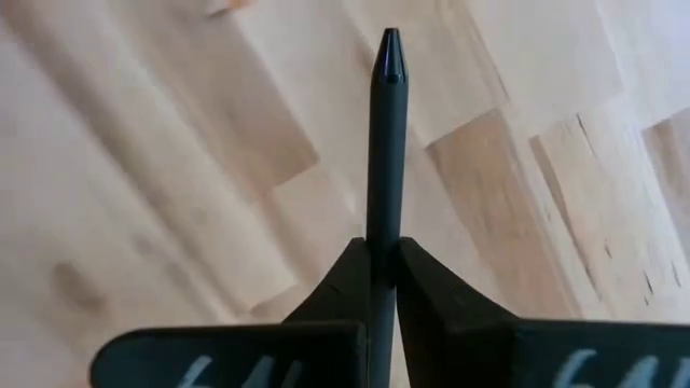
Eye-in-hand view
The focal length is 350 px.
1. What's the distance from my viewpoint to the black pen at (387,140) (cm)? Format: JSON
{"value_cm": 8.4}
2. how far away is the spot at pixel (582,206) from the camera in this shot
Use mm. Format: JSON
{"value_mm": 172}
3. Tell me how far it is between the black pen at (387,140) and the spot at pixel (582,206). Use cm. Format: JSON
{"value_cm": 14.0}
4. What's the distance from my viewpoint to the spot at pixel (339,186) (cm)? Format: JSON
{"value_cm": 17.0}
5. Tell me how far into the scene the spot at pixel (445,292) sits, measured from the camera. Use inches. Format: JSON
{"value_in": 2.8}
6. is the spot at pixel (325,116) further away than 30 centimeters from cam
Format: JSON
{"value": false}
